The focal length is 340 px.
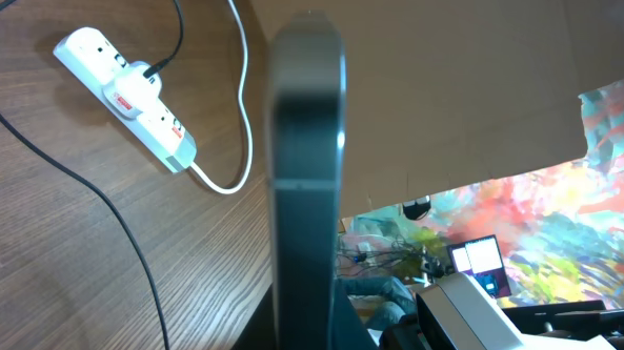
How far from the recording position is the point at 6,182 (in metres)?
0.300

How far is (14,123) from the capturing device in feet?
1.042

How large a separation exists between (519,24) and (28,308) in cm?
94.8

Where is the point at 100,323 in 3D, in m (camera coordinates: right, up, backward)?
(-0.215, -0.151, -0.341)

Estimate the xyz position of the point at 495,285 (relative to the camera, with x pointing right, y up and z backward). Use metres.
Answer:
(1.254, -0.757, -2.326)

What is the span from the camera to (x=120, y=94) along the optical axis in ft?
1.237

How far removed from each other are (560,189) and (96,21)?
2546 millimetres

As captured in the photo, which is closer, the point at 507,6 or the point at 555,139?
the point at 507,6

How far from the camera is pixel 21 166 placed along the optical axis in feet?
1.029

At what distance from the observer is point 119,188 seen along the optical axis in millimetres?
399

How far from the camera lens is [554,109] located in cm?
79.7

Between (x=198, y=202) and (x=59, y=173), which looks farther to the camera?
(x=198, y=202)

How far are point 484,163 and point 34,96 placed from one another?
90.0 centimetres

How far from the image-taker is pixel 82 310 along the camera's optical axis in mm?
328

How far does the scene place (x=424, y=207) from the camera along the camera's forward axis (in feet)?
4.675

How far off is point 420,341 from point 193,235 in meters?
0.382

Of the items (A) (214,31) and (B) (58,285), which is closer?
(B) (58,285)

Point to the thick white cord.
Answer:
[240,97]
